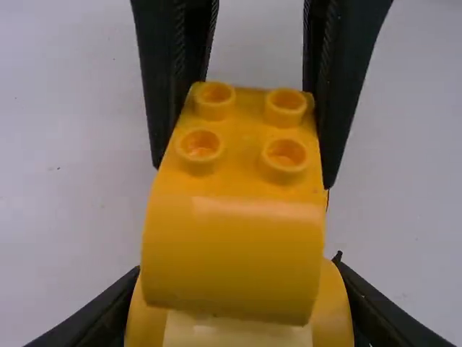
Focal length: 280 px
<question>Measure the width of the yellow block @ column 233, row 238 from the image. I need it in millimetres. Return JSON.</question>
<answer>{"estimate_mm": 31}</answer>
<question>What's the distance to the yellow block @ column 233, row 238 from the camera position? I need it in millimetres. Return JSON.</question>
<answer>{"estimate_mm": 49}</answer>
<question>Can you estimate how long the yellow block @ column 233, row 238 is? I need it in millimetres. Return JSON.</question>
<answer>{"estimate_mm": 52}</answer>
